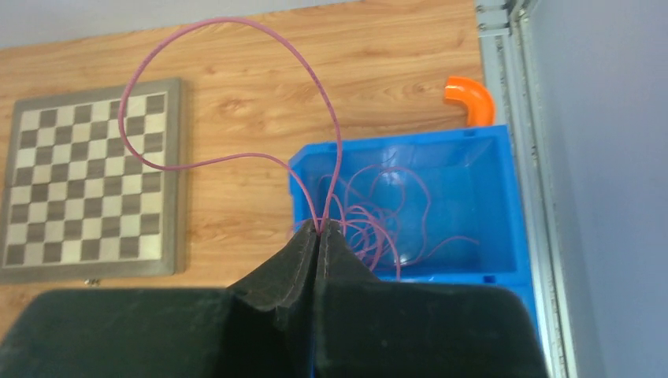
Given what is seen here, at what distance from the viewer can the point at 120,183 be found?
1.584 feet

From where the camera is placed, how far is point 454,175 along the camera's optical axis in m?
0.433

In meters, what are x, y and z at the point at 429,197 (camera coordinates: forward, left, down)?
(0.432, -0.127, 0.013)

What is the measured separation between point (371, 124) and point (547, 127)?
0.784ft

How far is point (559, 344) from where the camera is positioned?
416mm

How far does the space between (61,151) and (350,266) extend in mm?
595

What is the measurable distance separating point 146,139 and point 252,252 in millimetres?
228

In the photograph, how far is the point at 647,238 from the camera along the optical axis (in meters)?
0.298

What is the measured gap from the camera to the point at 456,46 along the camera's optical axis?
47.0cm

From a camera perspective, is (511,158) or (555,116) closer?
(511,158)

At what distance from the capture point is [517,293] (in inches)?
11.87

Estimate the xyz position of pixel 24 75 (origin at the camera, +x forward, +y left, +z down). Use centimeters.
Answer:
(57.5, 52.5, -19.1)

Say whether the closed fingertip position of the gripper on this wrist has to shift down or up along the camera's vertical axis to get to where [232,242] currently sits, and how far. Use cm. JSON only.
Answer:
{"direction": "down", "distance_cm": 5.8}

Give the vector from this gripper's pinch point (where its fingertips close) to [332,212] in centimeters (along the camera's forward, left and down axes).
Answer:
(29.4, -0.8, 1.5)

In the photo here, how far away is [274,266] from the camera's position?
0.298 ft

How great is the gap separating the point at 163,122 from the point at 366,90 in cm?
29.8

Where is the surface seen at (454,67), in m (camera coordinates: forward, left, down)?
(0.465, -0.171, -0.166)

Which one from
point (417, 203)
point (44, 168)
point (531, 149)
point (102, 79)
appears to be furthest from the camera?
point (102, 79)

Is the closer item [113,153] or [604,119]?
[604,119]

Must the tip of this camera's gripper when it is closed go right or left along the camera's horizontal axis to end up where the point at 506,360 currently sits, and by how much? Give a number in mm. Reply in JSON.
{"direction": "right", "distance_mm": 21}

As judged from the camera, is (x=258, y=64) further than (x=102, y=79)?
No

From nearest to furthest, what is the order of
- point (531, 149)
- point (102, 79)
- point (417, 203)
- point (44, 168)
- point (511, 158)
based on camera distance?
point (511, 158), point (417, 203), point (531, 149), point (44, 168), point (102, 79)

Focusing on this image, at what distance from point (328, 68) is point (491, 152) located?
261 millimetres

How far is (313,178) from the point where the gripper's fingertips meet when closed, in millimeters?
286

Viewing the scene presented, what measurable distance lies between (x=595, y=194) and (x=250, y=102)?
1.479 ft

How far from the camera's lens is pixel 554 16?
42.0 cm

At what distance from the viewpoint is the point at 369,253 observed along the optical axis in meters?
0.428
